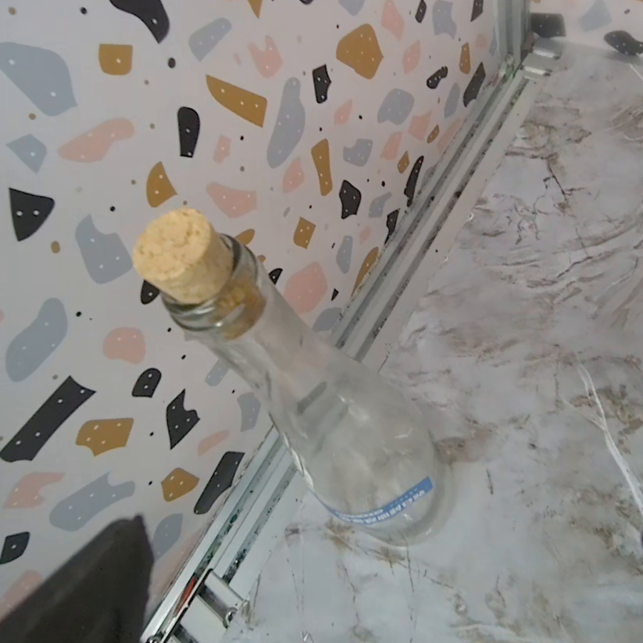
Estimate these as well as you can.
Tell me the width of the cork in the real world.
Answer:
0.024 m.
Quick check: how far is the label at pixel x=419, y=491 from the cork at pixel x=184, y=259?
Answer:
0.200 m.
